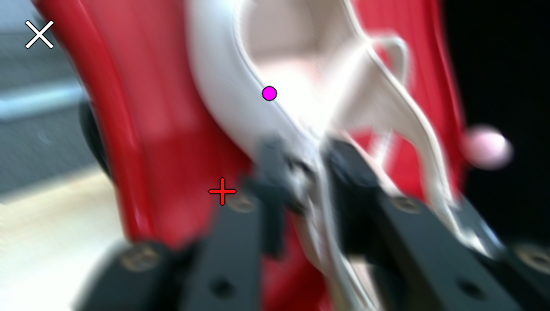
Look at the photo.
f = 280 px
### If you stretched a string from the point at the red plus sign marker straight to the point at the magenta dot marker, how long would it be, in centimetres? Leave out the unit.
6.5

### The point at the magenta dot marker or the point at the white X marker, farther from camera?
point at the white X marker

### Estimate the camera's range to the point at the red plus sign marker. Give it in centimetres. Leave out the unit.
14.9

